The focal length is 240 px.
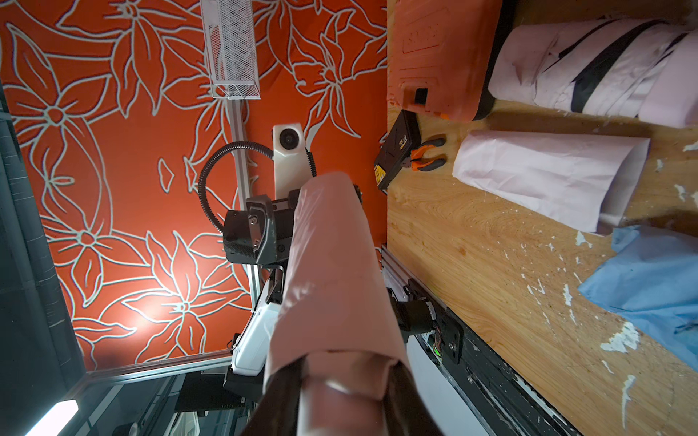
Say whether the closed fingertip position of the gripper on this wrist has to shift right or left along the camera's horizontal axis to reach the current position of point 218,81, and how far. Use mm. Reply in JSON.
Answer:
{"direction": "left", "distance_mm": 255}

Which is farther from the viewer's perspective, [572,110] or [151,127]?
[151,127]

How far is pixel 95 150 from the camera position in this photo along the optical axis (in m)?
0.621

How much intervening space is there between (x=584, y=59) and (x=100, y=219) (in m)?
0.966

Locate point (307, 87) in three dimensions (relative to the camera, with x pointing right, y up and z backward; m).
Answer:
(-0.096, 0.331, -0.694)

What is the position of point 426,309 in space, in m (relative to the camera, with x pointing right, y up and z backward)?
(0.176, -0.186, -0.506)

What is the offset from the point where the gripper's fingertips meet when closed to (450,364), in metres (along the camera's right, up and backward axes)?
(0.208, -0.222, -0.373)

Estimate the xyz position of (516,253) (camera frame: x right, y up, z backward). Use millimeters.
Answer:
(226, -50, -315)

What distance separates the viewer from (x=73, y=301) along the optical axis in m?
0.678

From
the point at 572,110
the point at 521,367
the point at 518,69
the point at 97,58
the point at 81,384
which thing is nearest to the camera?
the point at 572,110

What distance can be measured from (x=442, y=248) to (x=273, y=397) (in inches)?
18.43

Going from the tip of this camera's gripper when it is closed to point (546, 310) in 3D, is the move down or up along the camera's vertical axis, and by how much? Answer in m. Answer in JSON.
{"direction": "down", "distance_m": 0.055}

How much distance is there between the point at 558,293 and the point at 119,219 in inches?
36.58

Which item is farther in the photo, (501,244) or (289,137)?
(501,244)

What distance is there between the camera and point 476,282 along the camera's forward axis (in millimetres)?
392

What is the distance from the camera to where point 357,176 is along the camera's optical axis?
769mm

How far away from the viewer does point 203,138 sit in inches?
26.18

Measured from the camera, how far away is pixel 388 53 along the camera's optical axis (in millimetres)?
704

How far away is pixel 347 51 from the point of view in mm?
696

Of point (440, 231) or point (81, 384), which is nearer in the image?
point (440, 231)

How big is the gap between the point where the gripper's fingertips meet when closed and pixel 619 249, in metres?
0.248

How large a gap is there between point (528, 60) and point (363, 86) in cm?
54.3

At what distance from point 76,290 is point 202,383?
3.046 ft

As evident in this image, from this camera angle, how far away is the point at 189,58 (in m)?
0.626

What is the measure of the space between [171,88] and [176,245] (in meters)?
0.395

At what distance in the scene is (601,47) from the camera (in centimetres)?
18.8

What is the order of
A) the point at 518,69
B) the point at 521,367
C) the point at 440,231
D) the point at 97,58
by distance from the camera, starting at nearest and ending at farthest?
the point at 518,69 → the point at 521,367 → the point at 440,231 → the point at 97,58
